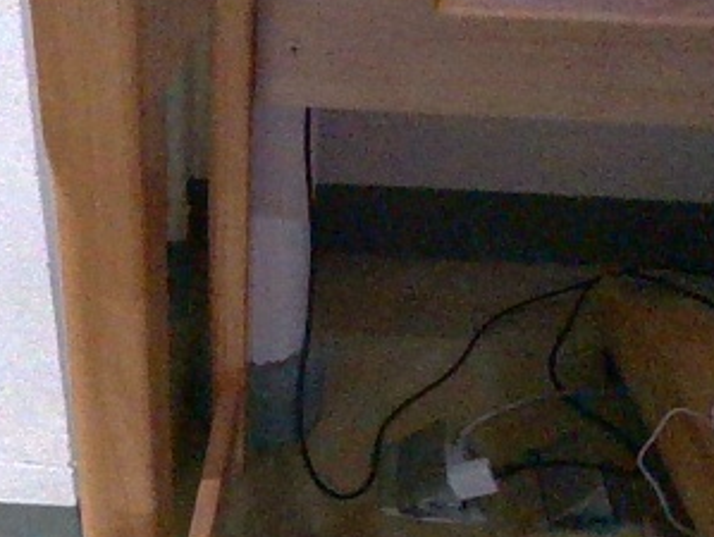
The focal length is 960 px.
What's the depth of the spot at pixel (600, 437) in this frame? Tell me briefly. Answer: The spot at pixel (600, 437) appears at a camera distance of 45.0 inches.
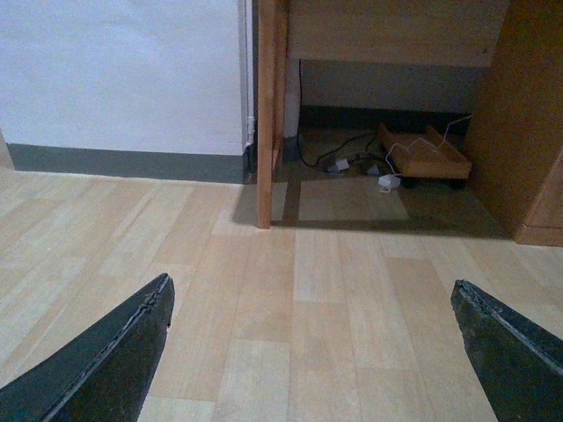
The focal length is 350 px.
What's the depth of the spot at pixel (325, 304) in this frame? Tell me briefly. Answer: The spot at pixel (325, 304) appears at a camera distance of 31.0 inches.
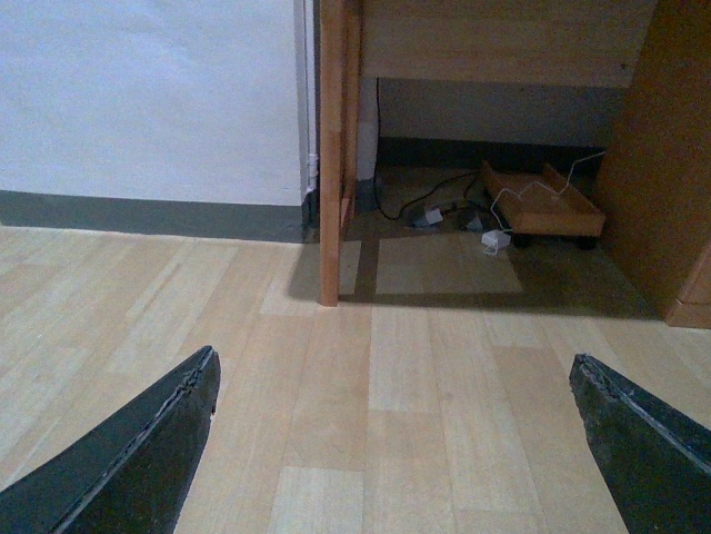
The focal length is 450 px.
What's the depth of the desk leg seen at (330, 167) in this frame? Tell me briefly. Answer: The desk leg seen at (330, 167) appears at a camera distance of 32.5 inches.
